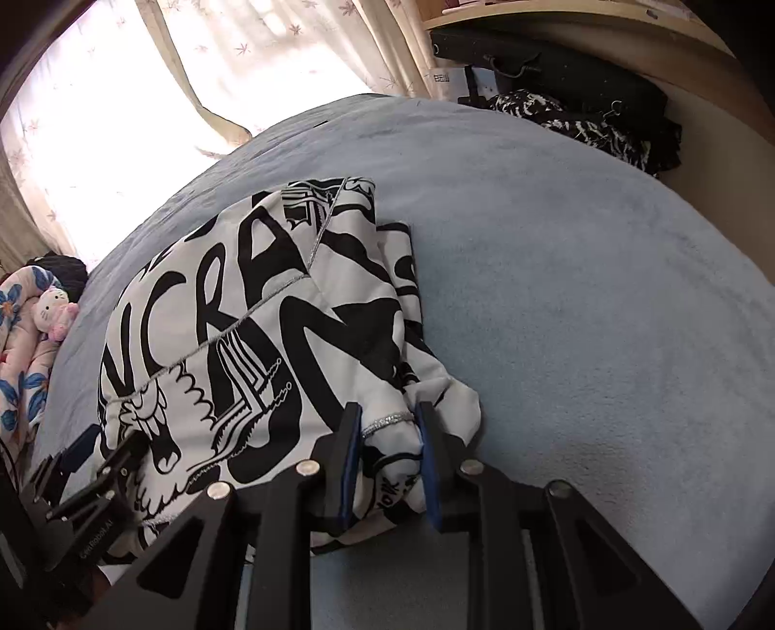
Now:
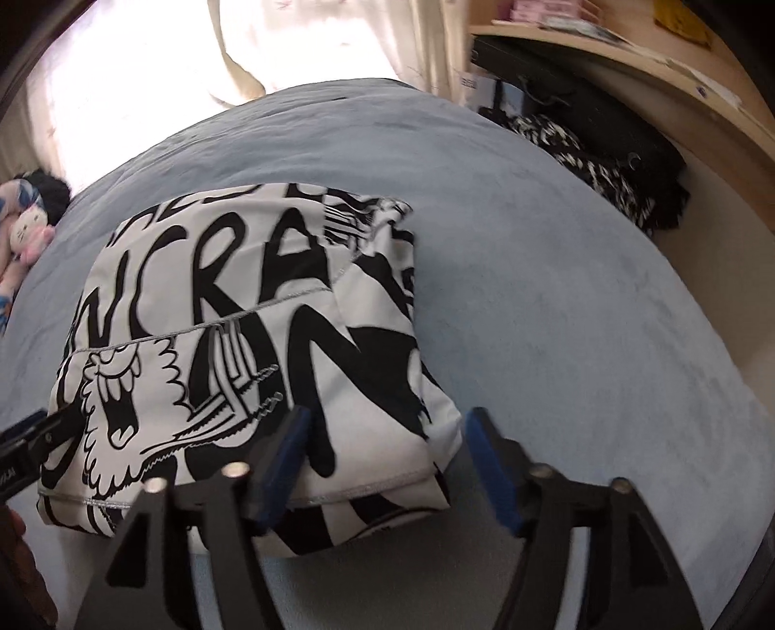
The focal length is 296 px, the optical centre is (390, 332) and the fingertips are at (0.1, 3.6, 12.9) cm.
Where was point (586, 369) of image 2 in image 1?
[615, 316]
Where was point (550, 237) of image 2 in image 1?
[548, 197]
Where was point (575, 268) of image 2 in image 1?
[581, 220]
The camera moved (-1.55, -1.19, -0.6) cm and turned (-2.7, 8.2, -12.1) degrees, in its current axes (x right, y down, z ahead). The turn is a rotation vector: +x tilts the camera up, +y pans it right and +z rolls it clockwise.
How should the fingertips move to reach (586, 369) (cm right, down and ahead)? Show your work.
In image 1: (615, 316)
Lens distortion: too large to triangulate
Depth by eye: about 14.2 cm
Right of the camera: about 11.3 cm
Down from the camera: about 2.1 cm
From the fingertips = (right, down, depth) - fingertips = (11.3, 2.1, 14.2) - (0.1, 3.6, 12.9) = (11.2, -1.5, 1.3) cm
Between the fingers? no
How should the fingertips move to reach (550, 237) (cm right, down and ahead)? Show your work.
In image 1: (548, 197)
Lens distortion: too large to triangulate
Depth by eye: about 21.9 cm
Right of the camera: about 13.8 cm
Down from the camera: about -8.2 cm
From the fingertips = (right, down, depth) - fingertips = (13.8, -8.2, 21.9) - (0.1, 3.6, 12.9) = (13.7, -11.8, 9.0) cm
Between the fingers? no
